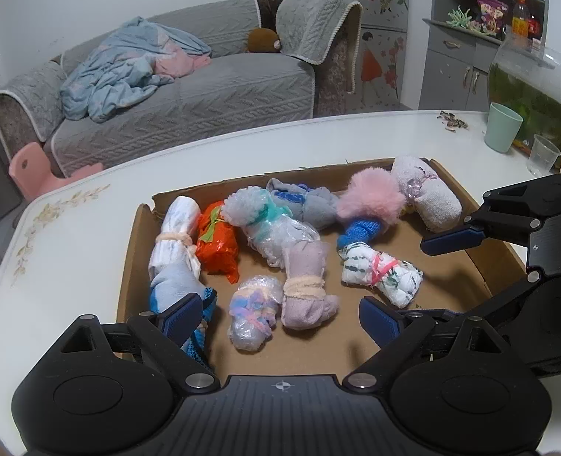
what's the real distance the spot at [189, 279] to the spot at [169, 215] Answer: 7.4 centimetres
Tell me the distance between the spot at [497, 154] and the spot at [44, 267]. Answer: 74.1 centimetres
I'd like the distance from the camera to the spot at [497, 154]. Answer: 39.2 centimetres
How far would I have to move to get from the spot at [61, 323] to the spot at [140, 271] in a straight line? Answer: 12.8 centimetres
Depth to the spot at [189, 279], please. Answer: 18.7 centimetres
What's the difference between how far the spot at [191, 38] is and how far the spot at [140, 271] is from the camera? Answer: 92.3 centimetres
